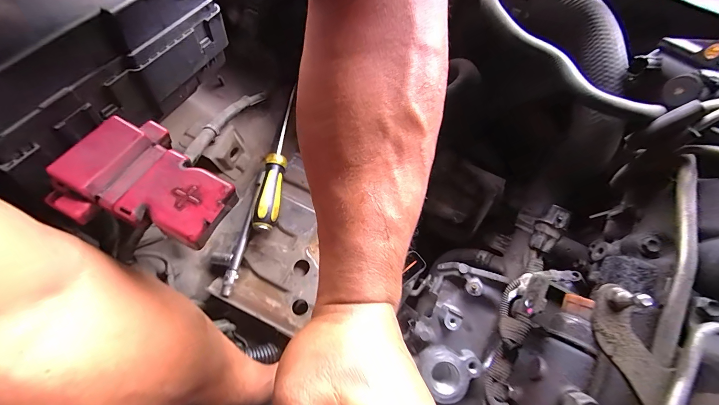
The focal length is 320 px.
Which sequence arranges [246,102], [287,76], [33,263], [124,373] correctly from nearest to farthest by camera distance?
[33,263] < [124,373] < [246,102] < [287,76]

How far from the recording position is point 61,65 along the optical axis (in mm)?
221

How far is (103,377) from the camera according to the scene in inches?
7.16

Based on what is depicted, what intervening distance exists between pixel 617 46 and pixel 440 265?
0.268m

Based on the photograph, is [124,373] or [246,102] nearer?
[124,373]

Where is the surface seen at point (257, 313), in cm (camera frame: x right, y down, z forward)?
(-12.4, 13.6, 38.5)

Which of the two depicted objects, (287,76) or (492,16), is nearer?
(492,16)

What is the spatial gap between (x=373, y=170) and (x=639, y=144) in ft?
0.826

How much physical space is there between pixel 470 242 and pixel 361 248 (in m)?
0.331

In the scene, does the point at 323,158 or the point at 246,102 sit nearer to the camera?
the point at 323,158

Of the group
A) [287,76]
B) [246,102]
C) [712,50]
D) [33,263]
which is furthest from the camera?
[287,76]

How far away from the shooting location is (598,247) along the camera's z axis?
28.2 centimetres

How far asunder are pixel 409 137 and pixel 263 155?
0.315 m

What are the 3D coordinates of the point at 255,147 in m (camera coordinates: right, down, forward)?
(-0.145, -0.077, 0.440)

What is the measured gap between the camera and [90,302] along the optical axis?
189mm

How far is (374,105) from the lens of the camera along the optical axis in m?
0.177

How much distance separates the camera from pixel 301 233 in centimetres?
42.2

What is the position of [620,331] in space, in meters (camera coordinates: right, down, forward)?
(0.149, 0.074, 0.180)

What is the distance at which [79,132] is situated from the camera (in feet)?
0.801

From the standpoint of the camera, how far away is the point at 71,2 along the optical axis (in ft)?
0.742

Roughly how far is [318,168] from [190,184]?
3.50 inches

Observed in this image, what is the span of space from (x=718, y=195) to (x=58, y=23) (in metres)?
0.484

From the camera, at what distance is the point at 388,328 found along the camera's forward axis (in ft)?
0.611
